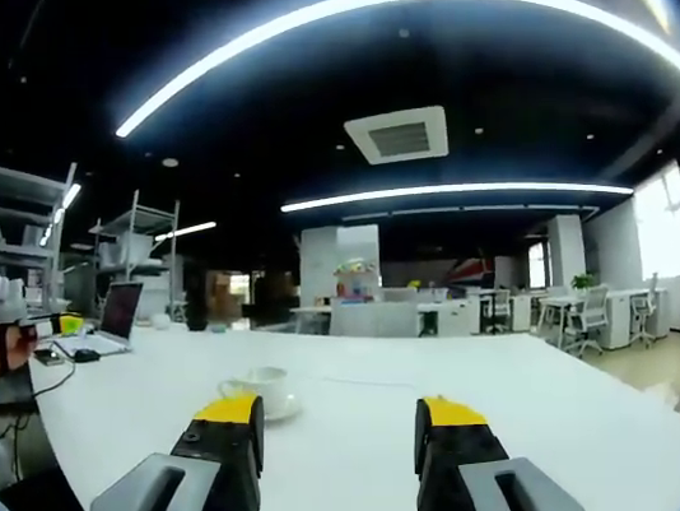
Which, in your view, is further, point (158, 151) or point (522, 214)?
point (522, 214)

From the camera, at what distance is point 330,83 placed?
2001 mm

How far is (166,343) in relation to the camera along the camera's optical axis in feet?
2.964

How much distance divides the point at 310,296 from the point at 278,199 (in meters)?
2.285

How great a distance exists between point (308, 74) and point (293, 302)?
4.590 meters

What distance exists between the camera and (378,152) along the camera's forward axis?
9.119 ft

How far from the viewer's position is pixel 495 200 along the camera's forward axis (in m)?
4.489

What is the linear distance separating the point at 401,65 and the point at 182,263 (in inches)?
229.53

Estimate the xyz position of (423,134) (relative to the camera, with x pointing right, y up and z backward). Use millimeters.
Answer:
(814, 1200, -2375)

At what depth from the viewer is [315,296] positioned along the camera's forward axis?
18.756 ft

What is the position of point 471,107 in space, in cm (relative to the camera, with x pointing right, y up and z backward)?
(128.9, 148.0, -213.9)

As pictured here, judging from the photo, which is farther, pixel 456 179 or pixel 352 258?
pixel 352 258

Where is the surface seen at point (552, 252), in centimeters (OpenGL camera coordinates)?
(482.2, 15.3, -474.5)

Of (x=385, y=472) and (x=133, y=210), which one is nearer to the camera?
(x=385, y=472)

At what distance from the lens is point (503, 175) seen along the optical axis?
3355 mm

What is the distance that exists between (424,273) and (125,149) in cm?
550.5

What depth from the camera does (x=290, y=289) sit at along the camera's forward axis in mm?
5669

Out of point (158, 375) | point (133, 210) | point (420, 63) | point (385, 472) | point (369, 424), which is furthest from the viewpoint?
point (133, 210)

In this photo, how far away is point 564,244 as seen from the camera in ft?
14.354

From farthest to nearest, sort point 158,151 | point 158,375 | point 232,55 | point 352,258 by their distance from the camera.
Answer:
point 352,258 > point 158,151 > point 232,55 > point 158,375

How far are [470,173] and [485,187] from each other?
1.332ft

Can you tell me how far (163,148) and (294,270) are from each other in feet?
12.292

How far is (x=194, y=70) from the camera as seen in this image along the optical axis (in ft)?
4.680
